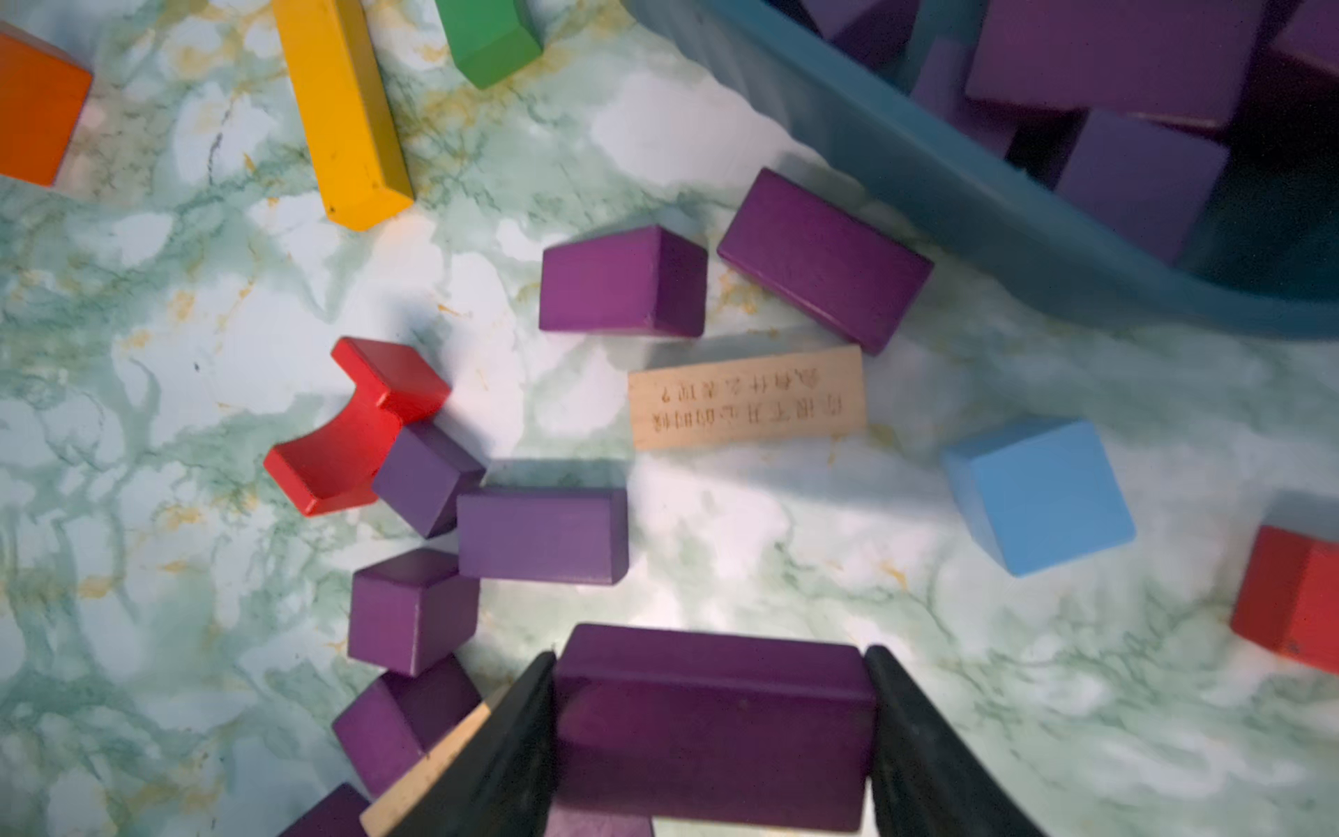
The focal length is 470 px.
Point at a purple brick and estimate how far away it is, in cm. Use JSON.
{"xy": [806, 251], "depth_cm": 14.6}
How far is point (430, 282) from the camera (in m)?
0.190
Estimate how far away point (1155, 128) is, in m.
0.111
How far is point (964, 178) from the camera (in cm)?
9.0
